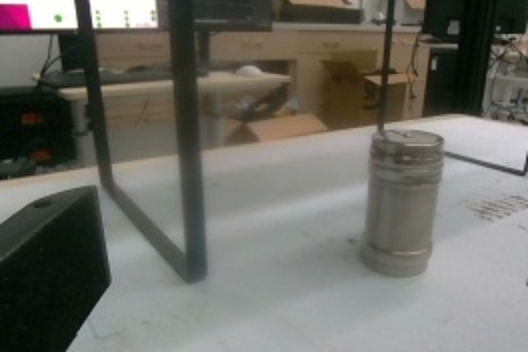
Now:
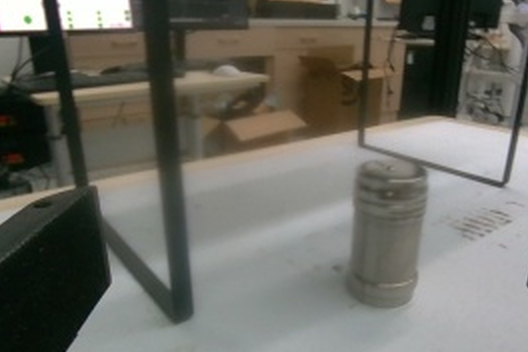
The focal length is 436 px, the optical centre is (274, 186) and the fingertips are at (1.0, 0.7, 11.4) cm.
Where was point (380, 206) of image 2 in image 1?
[395, 171]
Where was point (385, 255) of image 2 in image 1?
[399, 222]
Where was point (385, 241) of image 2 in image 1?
[399, 207]
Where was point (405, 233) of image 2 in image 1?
[419, 200]
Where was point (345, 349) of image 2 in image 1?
[356, 310]
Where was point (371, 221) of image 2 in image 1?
[385, 187]
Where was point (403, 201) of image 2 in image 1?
[418, 165]
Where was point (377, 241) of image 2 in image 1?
[391, 207]
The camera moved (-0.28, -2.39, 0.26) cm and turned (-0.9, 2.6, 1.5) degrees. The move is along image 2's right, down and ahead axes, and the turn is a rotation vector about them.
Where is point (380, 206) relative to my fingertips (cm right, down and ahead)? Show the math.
Match in image 1: (395, 171)
Lens distortion: small
Corrected for the turn = (395, 171) rotated by (0.9, -2.6, -1.5) degrees = (374, 161)
Shift in y = 161 - 206 = -45 px
Pixels from centre = 161 - 186 = -25 px
Depth = (focal length × move down - pixels from centre × move ahead) / shift = (436 × (-2.39) - (-25) × 0.26) / (-45) = (-1042.04 - (-6.5)) / (-45) = -1035.54 / (-45) = 23.0 cm
Right of the camera = (x - centre x) × depth / focal length = (380 - 274) × 23.0 / 436 = 5.6 cm
Down from the camera = (y - centre y) × depth / focal length = (206 - 186) × 23.0 / 436 = 1.1 cm
From the fingertips = (right, down, depth) - fingertips = (5.6, 1.1, 23.0) - (1.0, 0.7, 11.4) = (4.6, 0.4, 11.6) cm
Is that point where the fingertips would close? no
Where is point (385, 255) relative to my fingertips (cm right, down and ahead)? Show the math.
Match in image 1: (399, 222)
Lens distortion: small
Corrected for the turn = (399, 222) rotated by (0.9, -2.6, -1.5) degrees = (379, 212)
Shift in y = 212 - 255 = -43 px
Pixels from centre = 212 - 186 = 26 px
Depth = (focal length × move down - pixels from centre × move ahead) / shift = (436 × (-2.39) - 26 × 0.26) / (-43) = (-1042.04 - 6.76) / (-43) = -1048.8 / (-43) = 24.4 cm
Right of the camera = (x - centre x) × depth / focal length = (385 - 274) × 24.4 / 436 = 6.2 cm
Down from the camera = (y - centre y) × depth / focal length = (255 - 186) × 24.4 / 436 = 3.9 cm
From the fingertips = (right, down, depth) - fingertips = (6.2, 3.9, 24.4) - (1.0, 0.7, 11.4) = (5.2, 3.2, 13.0) cm
Is that point where the fingertips would close? no
